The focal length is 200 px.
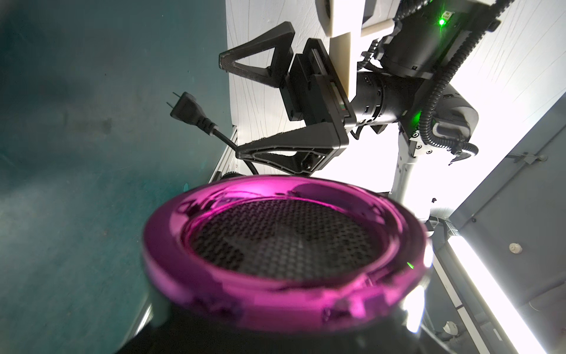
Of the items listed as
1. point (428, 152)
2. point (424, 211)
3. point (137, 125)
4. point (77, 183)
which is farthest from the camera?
point (424, 211)

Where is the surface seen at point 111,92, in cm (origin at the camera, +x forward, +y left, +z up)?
(17.7, 14.9, 6.5)

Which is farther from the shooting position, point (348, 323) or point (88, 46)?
point (88, 46)

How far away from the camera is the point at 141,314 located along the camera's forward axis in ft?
0.861

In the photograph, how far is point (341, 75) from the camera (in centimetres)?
17.6

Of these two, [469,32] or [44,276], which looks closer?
[44,276]

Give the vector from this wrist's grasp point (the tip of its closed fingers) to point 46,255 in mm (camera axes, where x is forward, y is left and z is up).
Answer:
(44, 164, -6)

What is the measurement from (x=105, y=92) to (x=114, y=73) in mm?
20

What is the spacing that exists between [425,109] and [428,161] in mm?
67

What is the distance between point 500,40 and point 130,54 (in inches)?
30.87

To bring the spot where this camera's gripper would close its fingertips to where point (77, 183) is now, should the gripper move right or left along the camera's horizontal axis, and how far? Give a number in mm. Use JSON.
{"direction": "left", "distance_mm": 158}

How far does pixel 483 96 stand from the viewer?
57.0 cm

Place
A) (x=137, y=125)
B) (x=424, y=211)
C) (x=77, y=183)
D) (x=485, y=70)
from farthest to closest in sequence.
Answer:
1. (x=485, y=70)
2. (x=424, y=211)
3. (x=137, y=125)
4. (x=77, y=183)

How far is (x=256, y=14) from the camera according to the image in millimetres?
491

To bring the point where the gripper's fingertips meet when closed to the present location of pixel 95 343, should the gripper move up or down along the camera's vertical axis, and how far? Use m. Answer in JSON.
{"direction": "down", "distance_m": 0.107}

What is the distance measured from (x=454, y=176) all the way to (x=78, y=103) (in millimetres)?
993

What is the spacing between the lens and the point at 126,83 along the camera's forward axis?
193mm

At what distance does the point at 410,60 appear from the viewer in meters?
0.189

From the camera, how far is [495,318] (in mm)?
579

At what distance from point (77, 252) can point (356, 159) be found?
0.726m

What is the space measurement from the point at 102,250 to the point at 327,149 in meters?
0.226

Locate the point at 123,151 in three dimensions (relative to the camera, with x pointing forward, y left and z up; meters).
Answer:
(0.198, 0.156, 0.017)

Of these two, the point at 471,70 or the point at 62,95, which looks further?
the point at 471,70

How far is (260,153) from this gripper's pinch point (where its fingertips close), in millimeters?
98

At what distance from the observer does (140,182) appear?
0.753ft

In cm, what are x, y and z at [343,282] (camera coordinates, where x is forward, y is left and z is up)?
(6.4, -2.1, -3.4)

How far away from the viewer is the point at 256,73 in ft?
0.700
